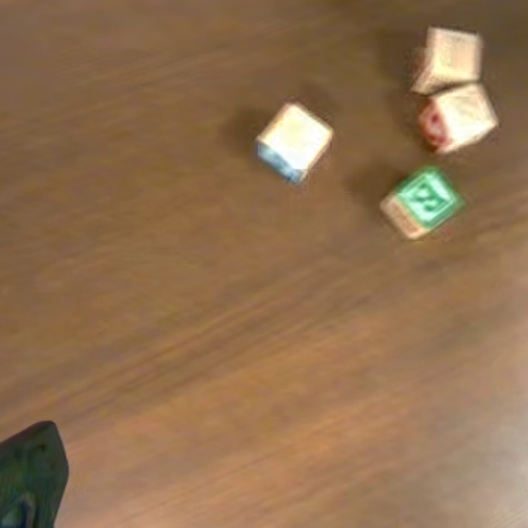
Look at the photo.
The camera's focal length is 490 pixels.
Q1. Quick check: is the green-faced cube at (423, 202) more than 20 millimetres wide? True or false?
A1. True.

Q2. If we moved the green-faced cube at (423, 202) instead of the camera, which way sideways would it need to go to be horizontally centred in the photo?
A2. Left.

